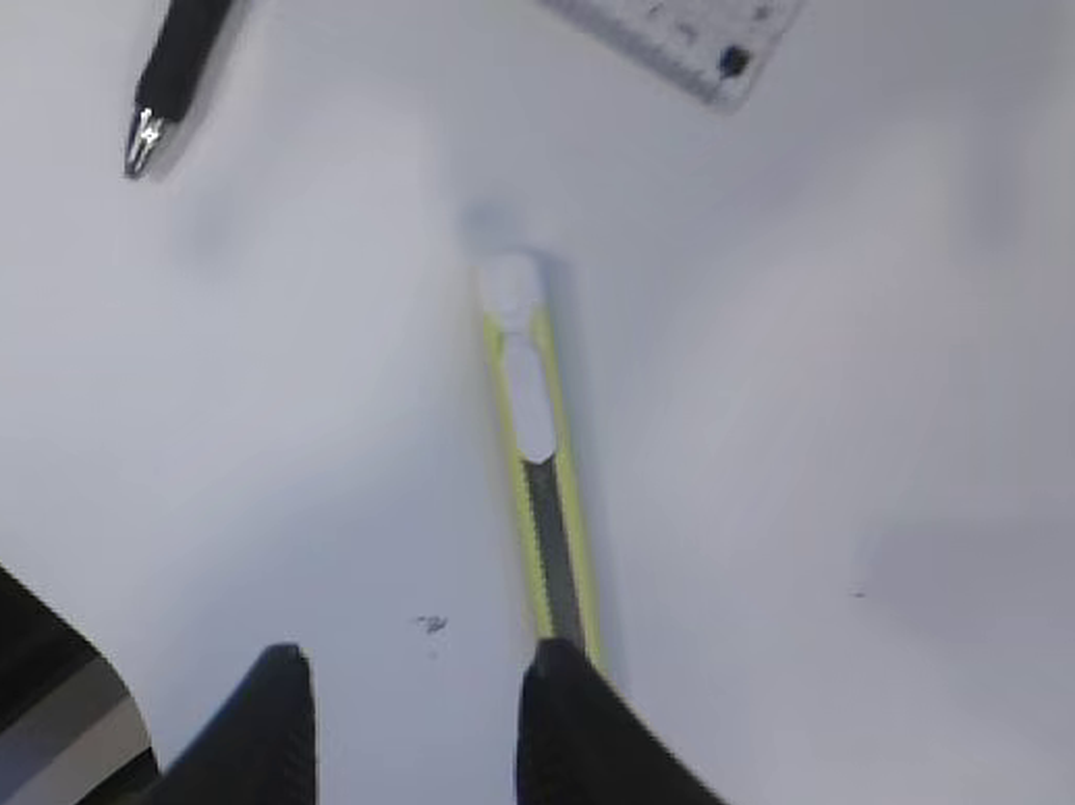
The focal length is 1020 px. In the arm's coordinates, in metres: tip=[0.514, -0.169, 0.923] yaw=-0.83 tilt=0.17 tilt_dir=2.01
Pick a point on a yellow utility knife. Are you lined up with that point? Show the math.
Yellow utility knife: pixel (511, 289)
Going straight down, the gripper lands at: (485, 381)
Gap right in the image ≈ 0.005 m
Gap up in the image ≈ 0.020 m
Image right, in the arm's axes = (cos(yaw), sin(yaw)) = (cos(-0.83), sin(-0.83)) = (0.675, -0.738)
Image up, in the arm's axes = (-sin(yaw), cos(yaw)) = (0.738, 0.675)
Move = gap right * image right + gap up * image up = 0.005 * (0.675, -0.738) + 0.020 * (0.738, 0.675) = (0.018, 0.010) m
Target = tip + move = (0.514, -0.169) + (0.018, 0.010) = (0.532, -0.159) m
Distance to move = sqrt(0.018^2 + 0.010^2) = 0.021 m
Lined up (within 0.02 m)? 0.021 >= 0.02, so no
